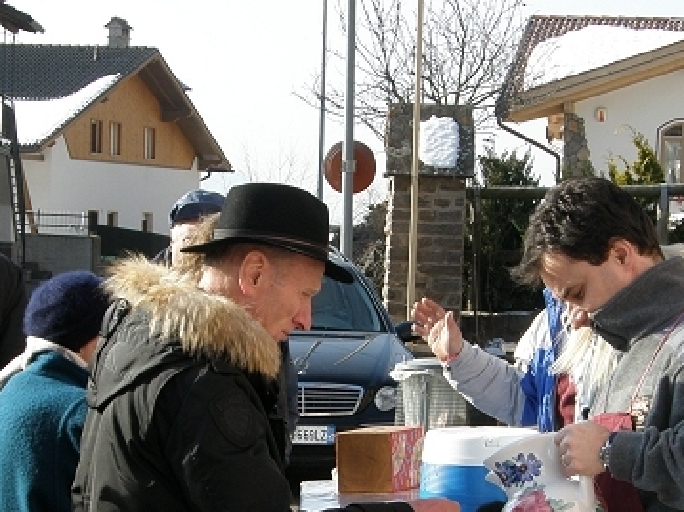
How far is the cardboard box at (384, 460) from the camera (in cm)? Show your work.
Endpoints: (335, 458), (421, 458)
Physical size ~ 26.1 cm
Size in pixels = 421 - 335 = 86 px
Focal length ~ 1620 px
Distance from the camera = focal length * physical size / size in pixels = 1620 * 26.1 / 86 = 491.7 cm
